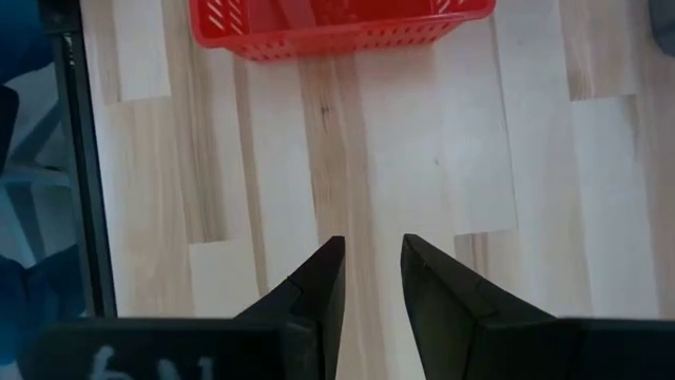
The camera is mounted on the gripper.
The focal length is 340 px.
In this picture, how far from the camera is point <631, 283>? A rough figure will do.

22 cm

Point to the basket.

<339, 27>

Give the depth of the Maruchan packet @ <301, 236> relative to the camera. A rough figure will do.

I can't spot any Maruchan packet.

